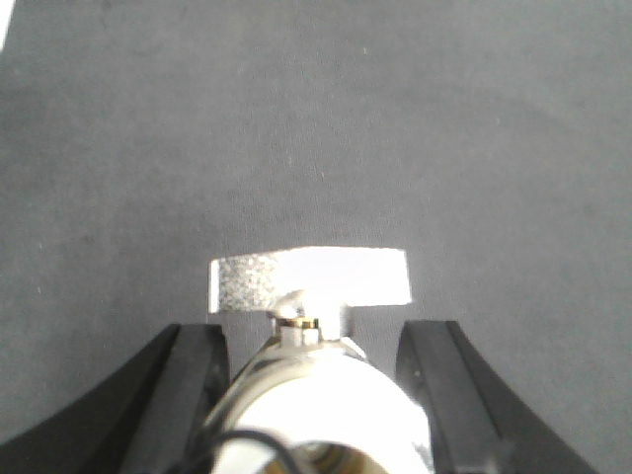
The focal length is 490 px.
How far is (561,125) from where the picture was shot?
1.787 ft

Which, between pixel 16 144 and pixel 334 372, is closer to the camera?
pixel 334 372

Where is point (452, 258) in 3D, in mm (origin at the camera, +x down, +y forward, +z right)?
(41, 467, 142)

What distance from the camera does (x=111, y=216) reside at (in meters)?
0.481

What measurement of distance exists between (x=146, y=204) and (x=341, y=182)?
198 mm

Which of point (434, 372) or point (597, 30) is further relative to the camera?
point (597, 30)

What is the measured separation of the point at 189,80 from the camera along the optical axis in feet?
1.863

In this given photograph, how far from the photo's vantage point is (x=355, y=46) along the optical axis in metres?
0.597

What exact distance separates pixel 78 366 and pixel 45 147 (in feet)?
0.791

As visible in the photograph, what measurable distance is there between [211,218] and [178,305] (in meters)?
0.092

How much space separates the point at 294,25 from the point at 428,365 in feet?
1.915

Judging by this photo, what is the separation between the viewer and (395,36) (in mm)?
608

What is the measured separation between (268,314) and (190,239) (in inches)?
14.66

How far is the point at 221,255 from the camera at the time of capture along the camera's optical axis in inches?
18.38

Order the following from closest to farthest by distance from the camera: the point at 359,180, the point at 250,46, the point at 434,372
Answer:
the point at 434,372, the point at 359,180, the point at 250,46

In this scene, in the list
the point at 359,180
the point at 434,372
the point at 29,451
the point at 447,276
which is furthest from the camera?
the point at 359,180

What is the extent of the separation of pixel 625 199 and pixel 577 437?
24.6 centimetres

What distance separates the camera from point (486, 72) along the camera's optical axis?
582 mm

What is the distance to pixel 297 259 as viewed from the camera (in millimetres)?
118

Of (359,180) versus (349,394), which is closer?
(349,394)

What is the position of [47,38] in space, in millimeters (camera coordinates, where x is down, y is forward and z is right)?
(-217, 601, -313)

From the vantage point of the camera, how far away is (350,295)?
0.385 feet

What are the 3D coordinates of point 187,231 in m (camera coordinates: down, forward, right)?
(0.016, 0.476, -0.114)
